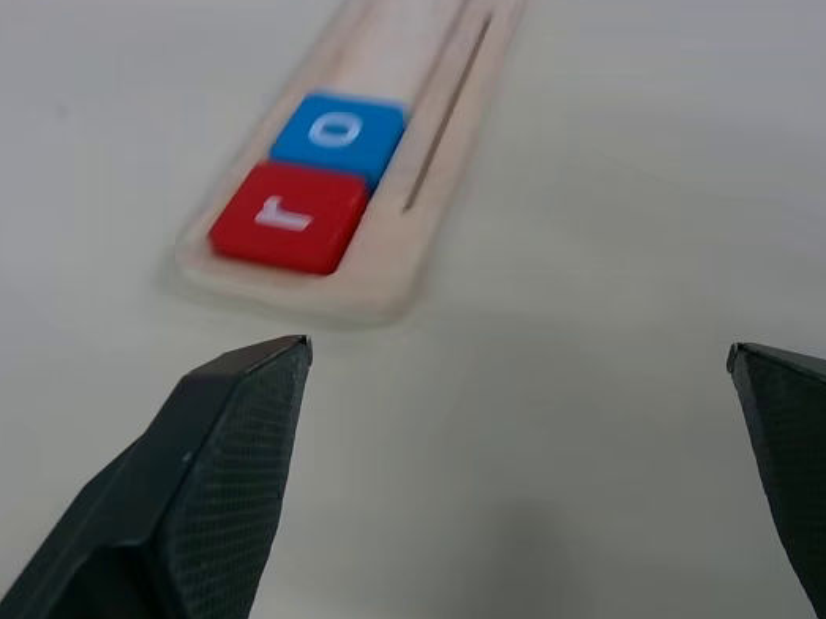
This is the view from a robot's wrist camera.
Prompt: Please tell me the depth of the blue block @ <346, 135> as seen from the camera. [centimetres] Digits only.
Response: 18.4

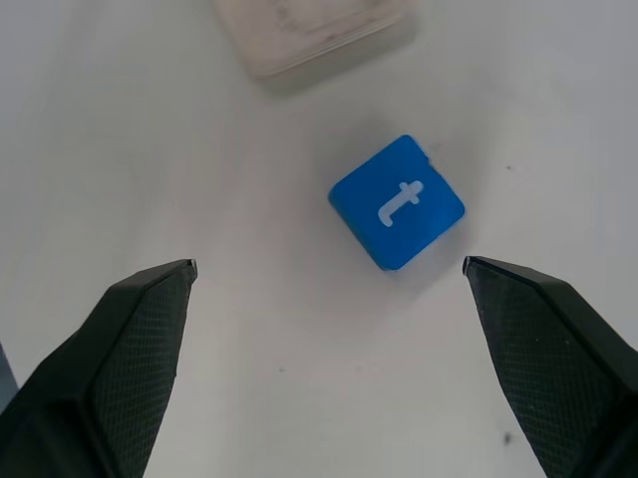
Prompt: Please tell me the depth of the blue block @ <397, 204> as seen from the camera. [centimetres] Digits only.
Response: 11.7

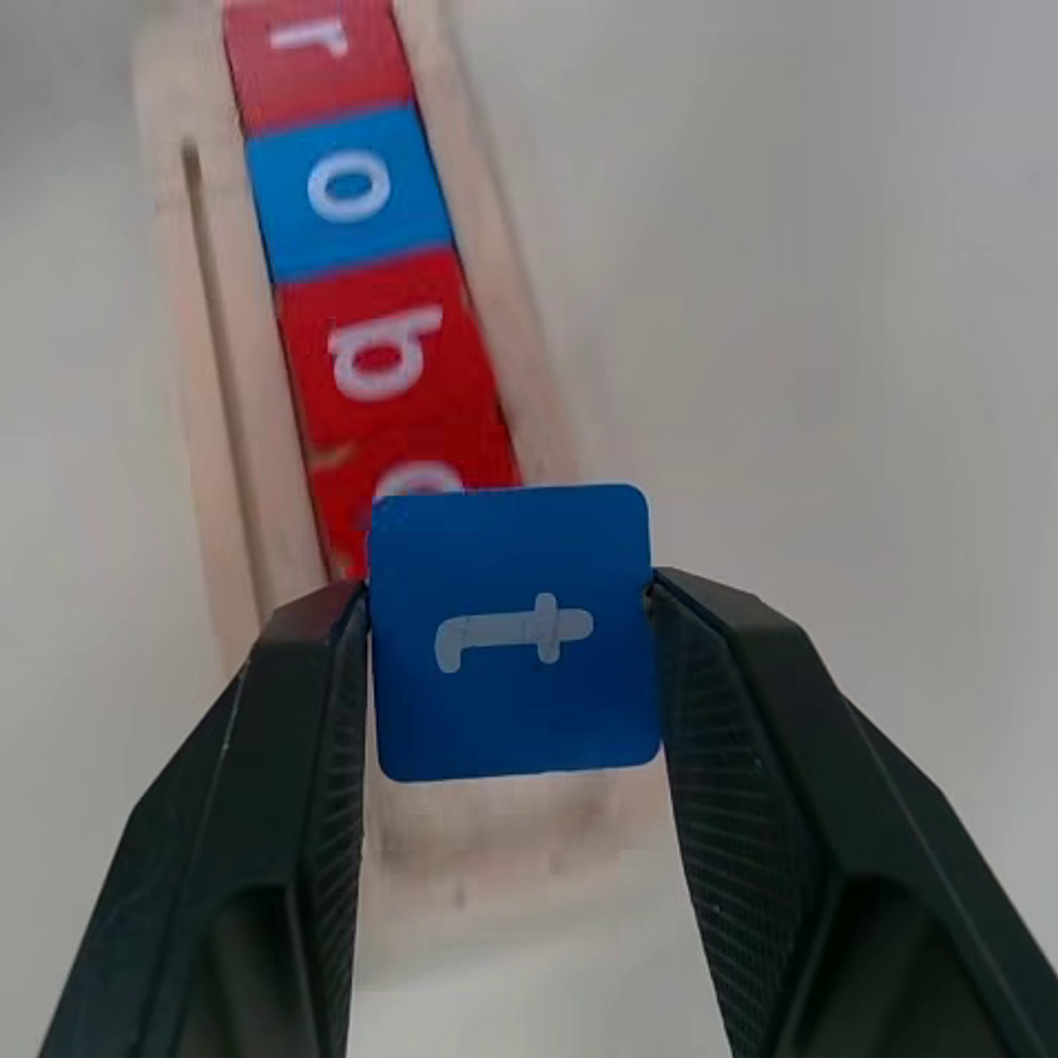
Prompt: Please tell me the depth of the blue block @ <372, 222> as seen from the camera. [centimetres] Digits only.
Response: 15.5

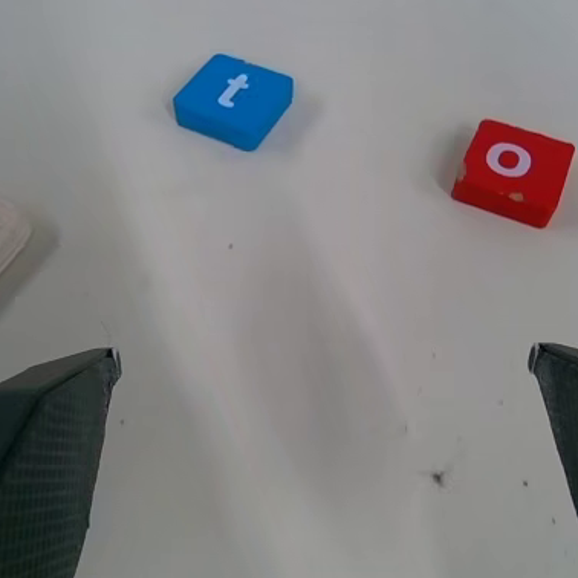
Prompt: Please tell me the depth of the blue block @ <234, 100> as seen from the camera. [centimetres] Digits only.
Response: 20.7

